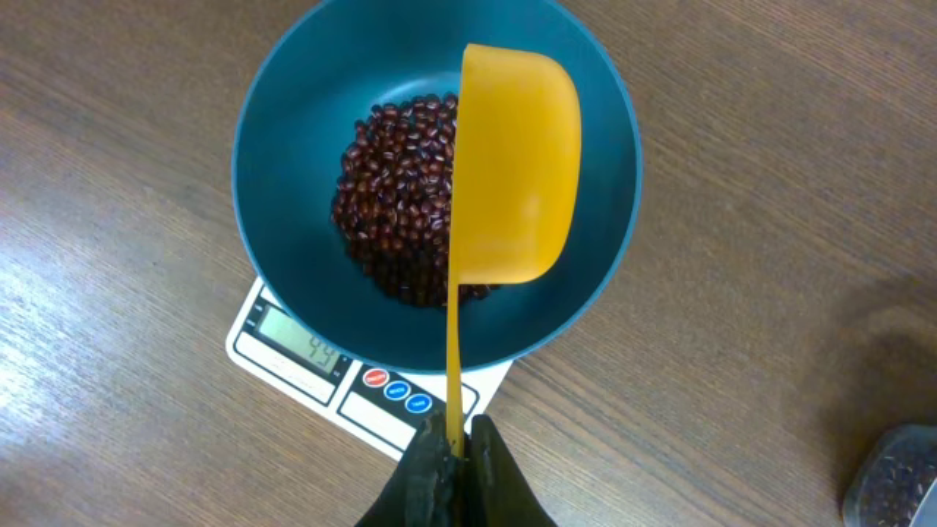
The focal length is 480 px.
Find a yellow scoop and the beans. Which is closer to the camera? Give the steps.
Yellow scoop: at (513, 163), depth ~ 11.4 cm
Beans: at (388, 192), depth ~ 25.3 cm
Depths: 11.4 < 25.3
Closer: yellow scoop
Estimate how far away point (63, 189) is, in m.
0.306
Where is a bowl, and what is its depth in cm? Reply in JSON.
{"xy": [286, 133], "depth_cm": 22.2}
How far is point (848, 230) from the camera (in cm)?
29.0
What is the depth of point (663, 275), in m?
0.293
